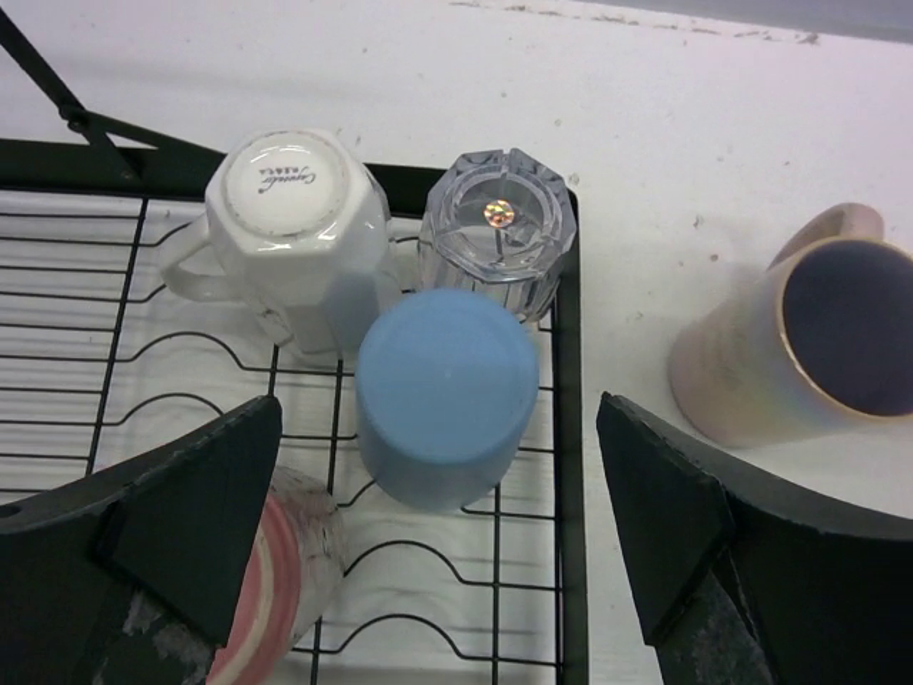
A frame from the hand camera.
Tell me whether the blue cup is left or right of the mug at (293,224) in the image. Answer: right
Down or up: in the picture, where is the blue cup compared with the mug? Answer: down
